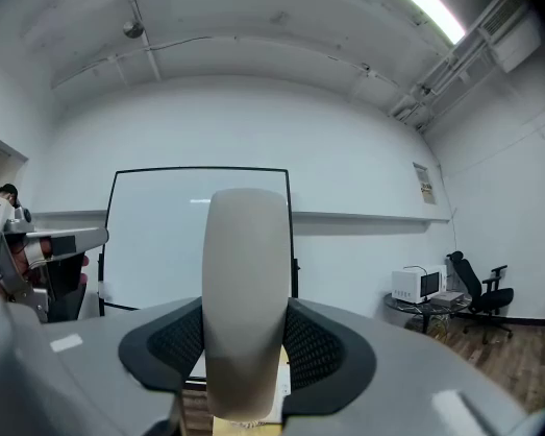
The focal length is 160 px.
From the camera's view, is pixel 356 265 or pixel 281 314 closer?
pixel 281 314

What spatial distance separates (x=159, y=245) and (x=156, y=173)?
0.501 metres

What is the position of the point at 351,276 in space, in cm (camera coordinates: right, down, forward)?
(71.2, 50.9, 129.6)

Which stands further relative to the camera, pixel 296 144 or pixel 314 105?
pixel 314 105

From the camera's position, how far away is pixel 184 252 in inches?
31.18

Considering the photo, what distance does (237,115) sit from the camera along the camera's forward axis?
4.558 feet

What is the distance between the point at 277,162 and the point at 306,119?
742 mm

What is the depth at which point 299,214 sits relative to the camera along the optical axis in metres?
1.232

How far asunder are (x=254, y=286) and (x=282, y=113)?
185.9cm

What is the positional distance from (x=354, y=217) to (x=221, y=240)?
5.053 ft

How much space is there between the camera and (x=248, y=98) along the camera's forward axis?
1.523 m

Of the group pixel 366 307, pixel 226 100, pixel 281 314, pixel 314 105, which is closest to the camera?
pixel 281 314

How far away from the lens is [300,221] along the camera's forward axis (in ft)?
4.358

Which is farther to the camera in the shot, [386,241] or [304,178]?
[386,241]

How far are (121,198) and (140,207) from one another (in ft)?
0.612

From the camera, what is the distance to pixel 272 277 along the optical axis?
0.278ft

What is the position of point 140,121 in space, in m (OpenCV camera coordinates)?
(-1.292, -1.011, 1.126)

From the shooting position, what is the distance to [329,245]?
132.8cm

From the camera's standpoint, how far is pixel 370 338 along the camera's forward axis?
0.047 m

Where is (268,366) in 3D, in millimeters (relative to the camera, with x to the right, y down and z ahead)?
(0, 89, 73)

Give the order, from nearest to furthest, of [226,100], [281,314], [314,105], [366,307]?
[281,314], [366,307], [226,100], [314,105]

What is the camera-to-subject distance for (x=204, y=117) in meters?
1.292

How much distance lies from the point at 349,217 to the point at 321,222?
27.9 cm
